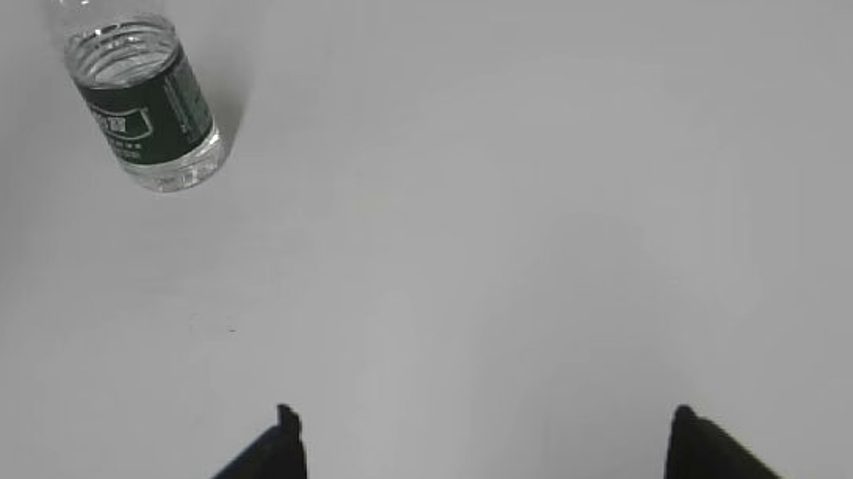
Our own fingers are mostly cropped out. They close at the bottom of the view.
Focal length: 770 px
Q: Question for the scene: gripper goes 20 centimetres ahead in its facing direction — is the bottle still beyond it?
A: yes
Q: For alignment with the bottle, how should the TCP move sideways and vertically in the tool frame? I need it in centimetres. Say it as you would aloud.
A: left: eighteen centimetres; up: four centimetres
